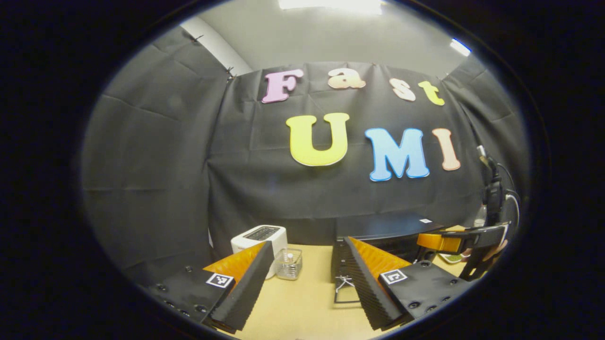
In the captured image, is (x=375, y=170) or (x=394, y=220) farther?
(x=375, y=170)

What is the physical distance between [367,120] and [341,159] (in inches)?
12.79

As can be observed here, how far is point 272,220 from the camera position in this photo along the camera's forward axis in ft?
2.493

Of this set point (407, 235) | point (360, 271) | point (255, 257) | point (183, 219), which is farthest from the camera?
point (183, 219)

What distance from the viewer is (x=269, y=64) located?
7.032 feet

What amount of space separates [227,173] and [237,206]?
0.738 feet

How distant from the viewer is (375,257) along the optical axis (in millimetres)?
93

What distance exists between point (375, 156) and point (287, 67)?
109.8 cm

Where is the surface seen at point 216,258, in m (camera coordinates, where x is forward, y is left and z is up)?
(0.692, 0.540, -0.612)

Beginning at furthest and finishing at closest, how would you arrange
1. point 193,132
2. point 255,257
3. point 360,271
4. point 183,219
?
point 193,132 > point 183,219 > point 255,257 > point 360,271

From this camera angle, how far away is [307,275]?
0.431m

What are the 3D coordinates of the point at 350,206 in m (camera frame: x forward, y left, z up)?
(0.716, -0.241, -0.195)

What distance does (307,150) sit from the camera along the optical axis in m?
0.782

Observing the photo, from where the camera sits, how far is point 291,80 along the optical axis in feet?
3.093

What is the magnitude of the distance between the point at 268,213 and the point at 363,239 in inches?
21.78

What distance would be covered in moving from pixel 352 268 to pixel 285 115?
2.999 ft

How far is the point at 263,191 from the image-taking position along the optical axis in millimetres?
781

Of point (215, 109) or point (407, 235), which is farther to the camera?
point (215, 109)

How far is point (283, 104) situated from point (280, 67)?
0.561 metres

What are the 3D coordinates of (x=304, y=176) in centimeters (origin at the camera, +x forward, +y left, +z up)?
(76.8, -1.1, -2.2)

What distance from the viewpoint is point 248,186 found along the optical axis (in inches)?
31.02

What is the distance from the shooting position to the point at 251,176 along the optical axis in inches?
31.23

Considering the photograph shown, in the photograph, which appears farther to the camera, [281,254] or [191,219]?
[191,219]
